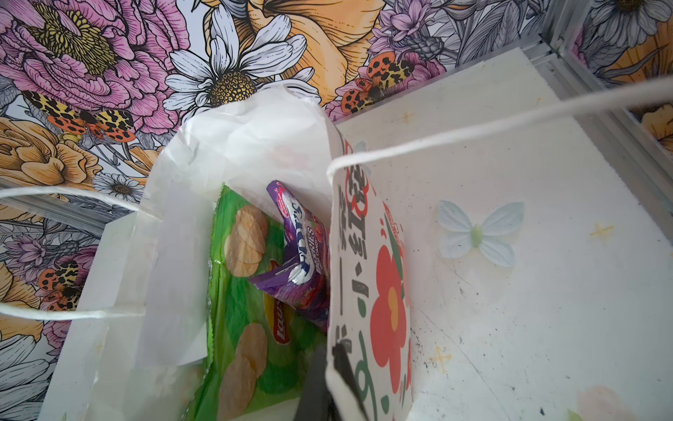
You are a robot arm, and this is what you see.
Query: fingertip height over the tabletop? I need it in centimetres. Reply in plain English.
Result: The tool tip's height over the tabletop is 25.0 centimeters.
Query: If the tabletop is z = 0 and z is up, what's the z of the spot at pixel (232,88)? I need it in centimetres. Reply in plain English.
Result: Measured up from the tabletop, the spot at pixel (232,88) is at 14.0 centimeters.
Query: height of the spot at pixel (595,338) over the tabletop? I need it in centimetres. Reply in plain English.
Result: Measured up from the tabletop, the spot at pixel (595,338) is at 0.0 centimeters.
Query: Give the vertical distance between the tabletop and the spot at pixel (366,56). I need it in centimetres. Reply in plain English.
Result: Measured up from the tabletop, the spot at pixel (366,56) is at 7.8 centimeters.
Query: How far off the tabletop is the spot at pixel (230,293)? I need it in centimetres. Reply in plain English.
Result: Measured up from the tabletop, the spot at pixel (230,293) is at 17.4 centimeters.
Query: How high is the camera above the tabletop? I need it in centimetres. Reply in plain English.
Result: The lens's height over the tabletop is 34.9 centimeters.
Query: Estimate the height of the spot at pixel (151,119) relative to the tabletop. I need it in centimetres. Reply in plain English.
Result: Measured up from the tabletop, the spot at pixel (151,119) is at 16.1 centimeters.
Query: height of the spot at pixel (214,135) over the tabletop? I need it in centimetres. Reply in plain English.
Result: Measured up from the tabletop, the spot at pixel (214,135) is at 23.6 centimeters.
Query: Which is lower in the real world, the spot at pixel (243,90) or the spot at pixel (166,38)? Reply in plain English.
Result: Of the spot at pixel (243,90) and the spot at pixel (166,38), the spot at pixel (243,90) is lower.
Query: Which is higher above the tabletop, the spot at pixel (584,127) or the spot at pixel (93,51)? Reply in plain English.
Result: Of the spot at pixel (584,127) and the spot at pixel (93,51), the spot at pixel (93,51) is higher.
